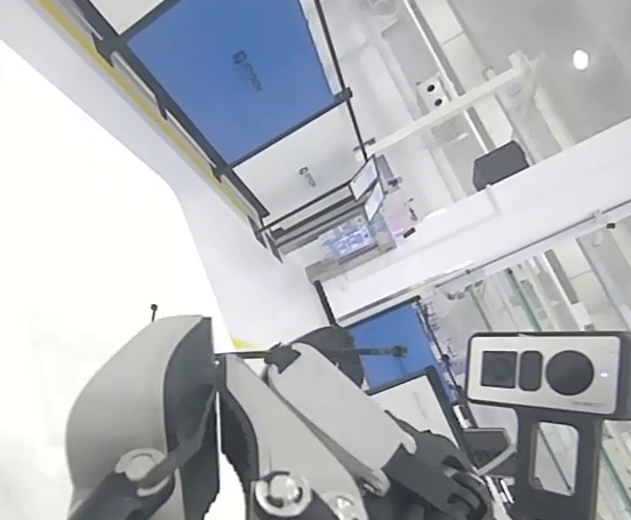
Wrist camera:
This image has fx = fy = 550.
Could you estimate how far the spot at (308, 282) is from the camera in centimeters? -> 445 cm
Tell me how far it is between the spot at (294, 151) and the spot at (199, 457). Use centimeters. -> 396 cm
what is distance of the spot at (199, 457) to the camera
Use centimeters. -> 11 cm
Guess how far the spot at (420, 156) is from the lens. Use centimeters. -> 482 cm
how far away is the spot at (294, 151) from the camera in this shot
Use centimeters. -> 398 cm
Which is further into the scene, the spot at (365, 62) or the spot at (180, 5)? -> the spot at (365, 62)
How far from the camera would you say the spot at (521, 46) is in centimeters? -> 470 cm
